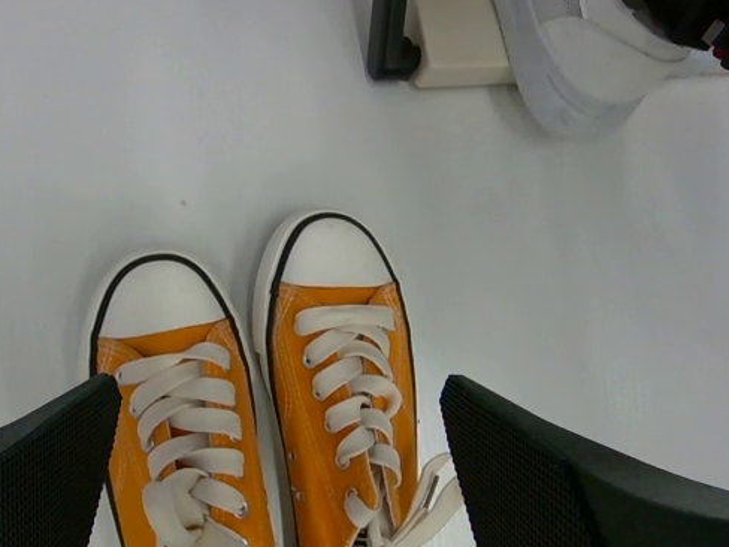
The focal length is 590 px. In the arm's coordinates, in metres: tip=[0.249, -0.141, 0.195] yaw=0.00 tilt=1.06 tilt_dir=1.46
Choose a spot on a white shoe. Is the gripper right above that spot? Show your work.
White shoe: pixel (584, 62)
Spot straight below the gripper: (229, 409)
Offset right in the image ≈ 0.207 m
Offset up in the image ≈ 0.202 m
Image right, in the arm's axes = (cos(yaw), sin(yaw)) = (cos(0.00), sin(0.00)) = (1.000, 0.000)
Image up, in the arm's axes = (-sin(yaw), cos(yaw)) = (0.000, 1.000)
Move = offset right * image right + offset up * image up = 0.207 * (1.000, 0.000) + 0.202 * (0.000, 1.000) = (0.207, 0.202) m
Goal = tip + move = (0.249, -0.141) + (0.207, 0.202) = (0.456, 0.061) m
Length of the move = sqrt(0.207^2 + 0.202^2) = 0.289 m
Lined up (within 0.02 m)? 0.289 >= 0.02, so no
